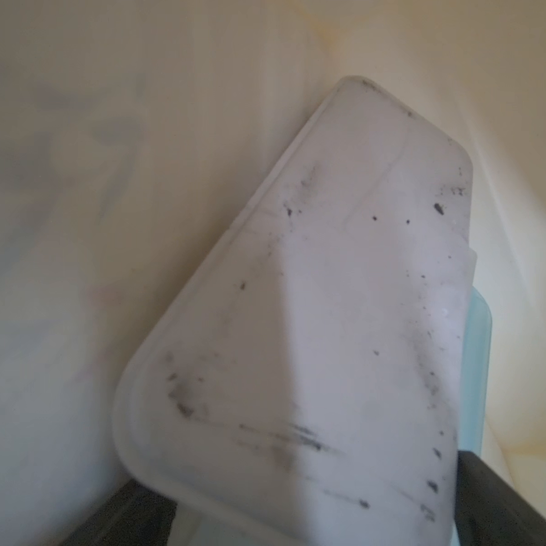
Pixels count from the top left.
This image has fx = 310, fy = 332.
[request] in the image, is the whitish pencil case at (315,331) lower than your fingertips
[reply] No
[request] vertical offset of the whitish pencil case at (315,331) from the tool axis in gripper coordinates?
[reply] Up by 4.1 cm
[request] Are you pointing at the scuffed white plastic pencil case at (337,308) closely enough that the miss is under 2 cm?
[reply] No
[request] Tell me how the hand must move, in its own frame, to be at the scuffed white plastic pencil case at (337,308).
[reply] Right by 0.6 cm, then up by 4.3 cm, then forward by 1.4 cm
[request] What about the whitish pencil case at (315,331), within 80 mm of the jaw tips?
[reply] Yes
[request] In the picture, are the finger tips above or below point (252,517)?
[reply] Above
